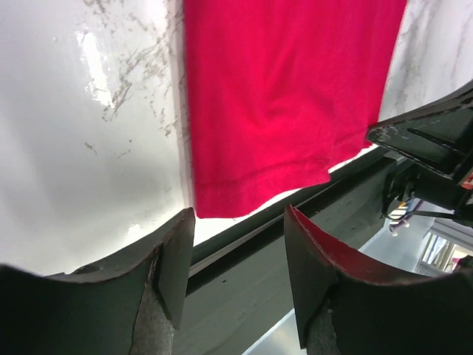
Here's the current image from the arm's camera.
the red cloth at (286, 75) L/R of the fingertips: Right.
jaw tips to the red cloth at (286, 75) forward along the gripper's axis: 8cm.
